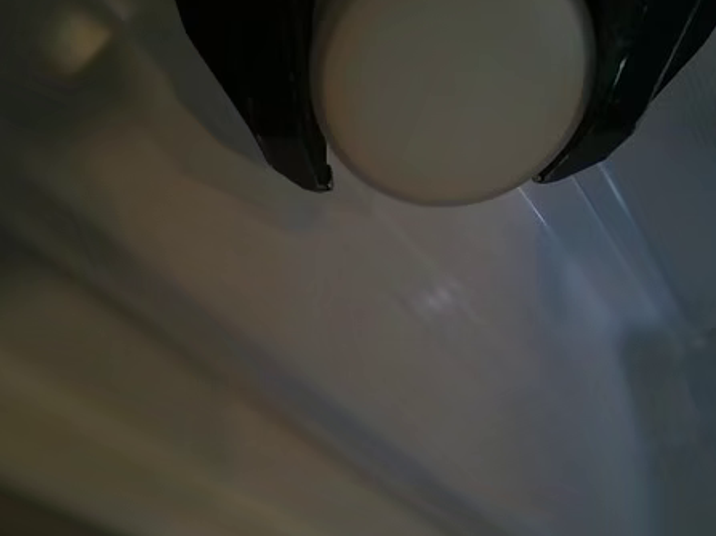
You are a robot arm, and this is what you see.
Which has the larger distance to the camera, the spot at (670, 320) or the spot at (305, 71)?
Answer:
the spot at (670, 320)
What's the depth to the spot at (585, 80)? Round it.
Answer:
8 centimeters
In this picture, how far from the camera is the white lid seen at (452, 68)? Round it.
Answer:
8 centimeters
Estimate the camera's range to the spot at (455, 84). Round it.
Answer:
8 centimeters
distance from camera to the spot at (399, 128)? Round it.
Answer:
8 centimeters
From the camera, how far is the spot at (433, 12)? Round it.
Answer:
7 centimeters
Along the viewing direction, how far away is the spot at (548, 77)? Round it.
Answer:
8 centimeters
